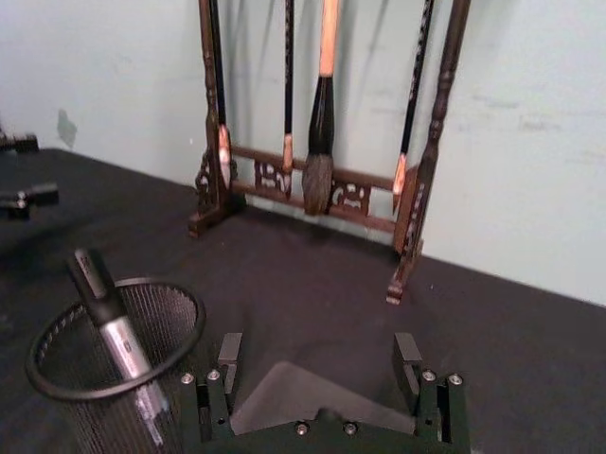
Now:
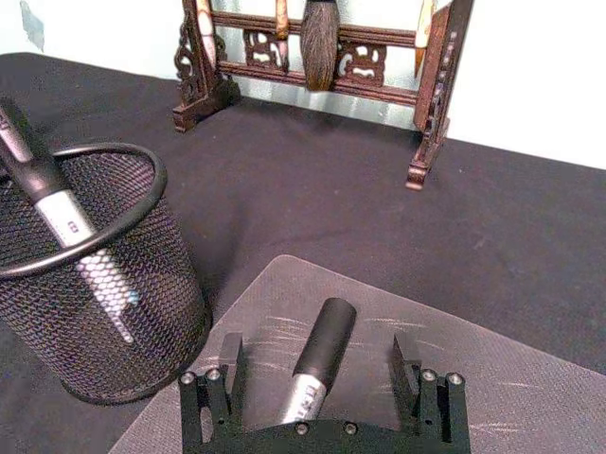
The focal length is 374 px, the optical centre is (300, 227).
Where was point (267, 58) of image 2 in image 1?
[273, 183]
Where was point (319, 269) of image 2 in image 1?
[312, 376]
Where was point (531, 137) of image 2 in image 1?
[489, 260]
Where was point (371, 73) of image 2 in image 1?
[358, 205]
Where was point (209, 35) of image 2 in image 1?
[226, 163]
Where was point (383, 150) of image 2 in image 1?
[368, 265]
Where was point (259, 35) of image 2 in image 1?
[268, 166]
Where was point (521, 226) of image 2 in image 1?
[480, 342]
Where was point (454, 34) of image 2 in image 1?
[422, 186]
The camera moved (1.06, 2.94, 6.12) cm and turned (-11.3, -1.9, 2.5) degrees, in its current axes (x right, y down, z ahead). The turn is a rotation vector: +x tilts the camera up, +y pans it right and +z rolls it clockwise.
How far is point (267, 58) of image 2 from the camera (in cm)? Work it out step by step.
Match in image 1: (273, 183)
Lens distortion: small
With the camera's turn undone = (273, 183) rotated by (11.3, 1.9, -2.5) degrees = (281, 107)
Parallax in y = 107 − 58 = 49 px
Pixels from centre = 107 − 227 = -120 px
Depth = (focal length × move down − pixels from centre × move ahead) ÷ parallax = (374 × 2.94 − (-120) × 6.12) ÷ 49 = (1099.56 − (-734.4)) ÷ 49 = 1833.96 ÷ 49 = 37.4 cm
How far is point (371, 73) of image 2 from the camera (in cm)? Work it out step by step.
Match in image 1: (358, 205)
Lens distortion: small
With the camera's turn undone = (358, 205) rotated by (11.3, 1.9, -2.5) degrees = (370, 126)
Parallax in y = 126 − 73 = 53 px
Pixels from centre = 126 − 227 = -101 px
Depth = (focal length × move down − pixels from centre × move ahead) ÷ parallax = (374 × 2.94 − (-101) × 6.12) ÷ 53 = (1099.56 − (-618.12)) ÷ 53 = 1717.68 ÷ 53 = 32.4 cm
